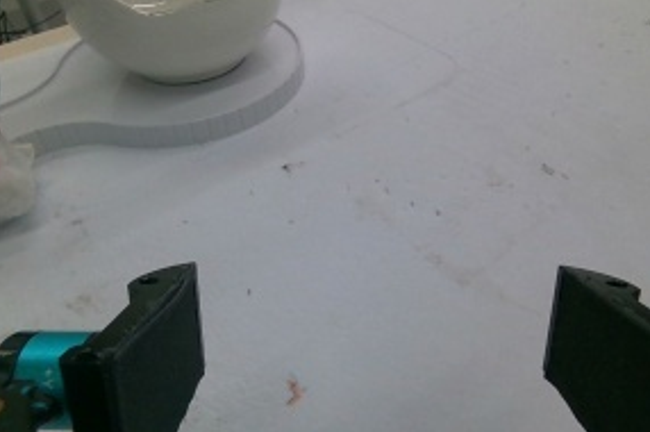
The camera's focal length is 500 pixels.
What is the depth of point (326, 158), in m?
0.28
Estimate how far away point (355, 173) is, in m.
0.28
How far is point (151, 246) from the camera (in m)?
0.24
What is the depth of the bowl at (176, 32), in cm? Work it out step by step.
True span ≈ 10.1 cm
Edge pixels: (82, 40), (257, 40)
Apparent span = 257 − 82 = 175 px
Distance from the camera = focal length × true span / apparent span = 500 × 10.1 / 175 = 28.9 cm
